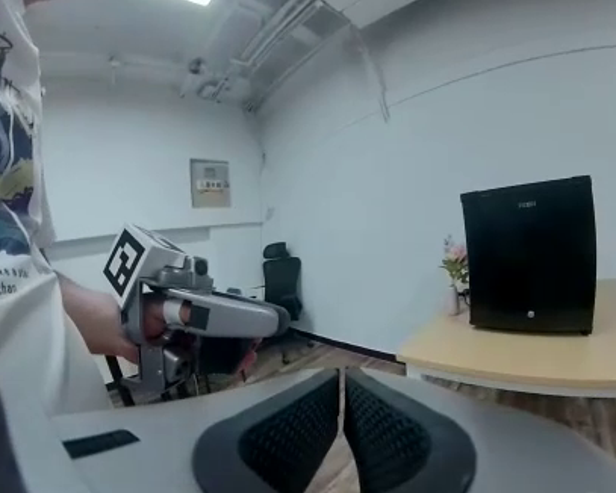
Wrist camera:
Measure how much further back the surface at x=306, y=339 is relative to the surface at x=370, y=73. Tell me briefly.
Something like 92 cm.
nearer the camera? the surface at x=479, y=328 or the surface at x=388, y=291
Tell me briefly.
It's the surface at x=479, y=328.
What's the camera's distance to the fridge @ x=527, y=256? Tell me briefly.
Maybe 50 cm.
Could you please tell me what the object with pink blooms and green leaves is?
A small vase of flowers
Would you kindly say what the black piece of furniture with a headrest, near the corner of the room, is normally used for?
It is normally used for sitting on, such as when working at a desk.
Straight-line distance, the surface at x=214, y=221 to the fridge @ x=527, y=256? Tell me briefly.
approx 279 cm
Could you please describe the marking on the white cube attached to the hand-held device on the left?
It has a black-and-white square marker pattern, similar to a simple QR code.
